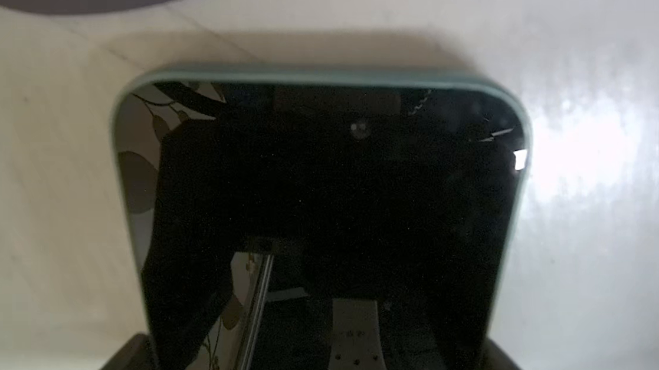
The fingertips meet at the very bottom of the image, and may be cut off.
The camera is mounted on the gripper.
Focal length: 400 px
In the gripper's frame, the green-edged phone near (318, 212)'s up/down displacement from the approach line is 1.6 in up.
